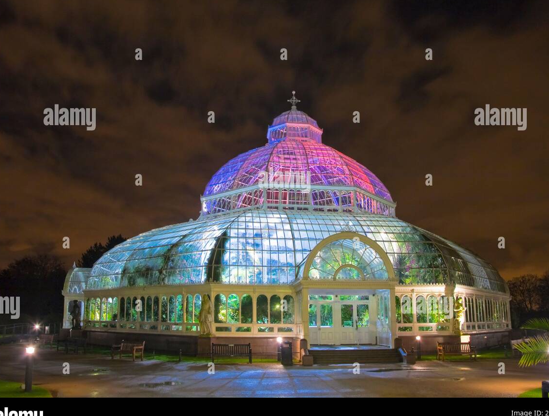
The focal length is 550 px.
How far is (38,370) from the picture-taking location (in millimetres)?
27921

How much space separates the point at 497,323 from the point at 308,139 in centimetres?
2267

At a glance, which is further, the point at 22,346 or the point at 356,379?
the point at 22,346

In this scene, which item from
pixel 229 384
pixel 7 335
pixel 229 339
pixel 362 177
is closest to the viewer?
pixel 229 384

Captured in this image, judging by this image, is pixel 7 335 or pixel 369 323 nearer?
pixel 369 323

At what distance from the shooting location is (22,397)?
18417 millimetres

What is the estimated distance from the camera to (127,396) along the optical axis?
19140mm

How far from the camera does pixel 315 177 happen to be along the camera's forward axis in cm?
4393

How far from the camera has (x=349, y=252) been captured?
3336 centimetres

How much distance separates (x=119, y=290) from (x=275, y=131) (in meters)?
21.5

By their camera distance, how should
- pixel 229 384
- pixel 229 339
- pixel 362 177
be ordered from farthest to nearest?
1. pixel 362 177
2. pixel 229 339
3. pixel 229 384

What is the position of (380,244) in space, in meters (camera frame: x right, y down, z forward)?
(7.13, 2.46, 36.75)

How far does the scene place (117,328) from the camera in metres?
40.4

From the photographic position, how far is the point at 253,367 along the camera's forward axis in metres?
28.3

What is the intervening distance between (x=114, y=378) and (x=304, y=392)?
9.07 metres

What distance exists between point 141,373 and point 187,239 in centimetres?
1342

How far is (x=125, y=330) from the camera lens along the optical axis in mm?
39469

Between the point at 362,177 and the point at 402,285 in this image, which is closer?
the point at 402,285

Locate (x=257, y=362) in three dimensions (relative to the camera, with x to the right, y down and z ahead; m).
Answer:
(-0.94, 8.64, 30.90)

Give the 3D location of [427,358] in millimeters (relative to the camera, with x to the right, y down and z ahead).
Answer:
(9035, 8860, 32332)

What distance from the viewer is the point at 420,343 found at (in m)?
33.0

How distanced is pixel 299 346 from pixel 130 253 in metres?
17.1

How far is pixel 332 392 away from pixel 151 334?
787 inches
